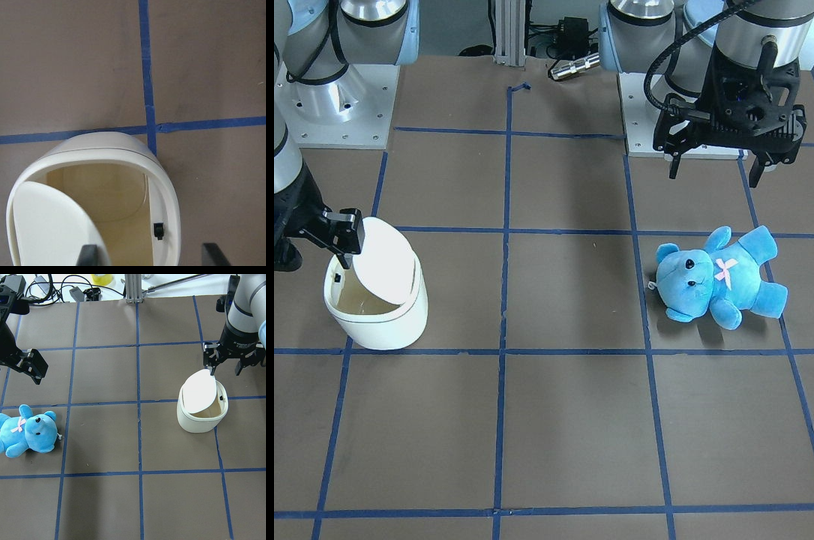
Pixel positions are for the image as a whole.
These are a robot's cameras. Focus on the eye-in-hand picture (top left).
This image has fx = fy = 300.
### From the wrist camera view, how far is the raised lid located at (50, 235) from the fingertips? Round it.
approx. 8cm

